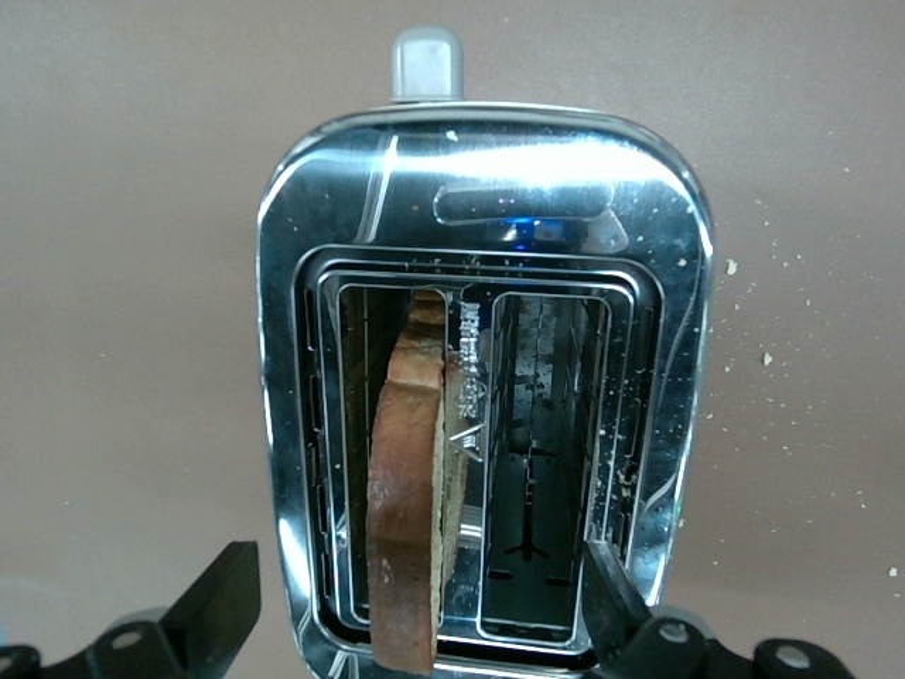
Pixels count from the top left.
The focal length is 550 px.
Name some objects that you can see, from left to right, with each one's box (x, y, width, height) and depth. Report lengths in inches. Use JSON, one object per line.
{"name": "silver metal toaster", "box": [259, 102, 454, 576], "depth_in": 6.5}
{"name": "bread slice", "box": [366, 293, 99, 382], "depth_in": 6.0}

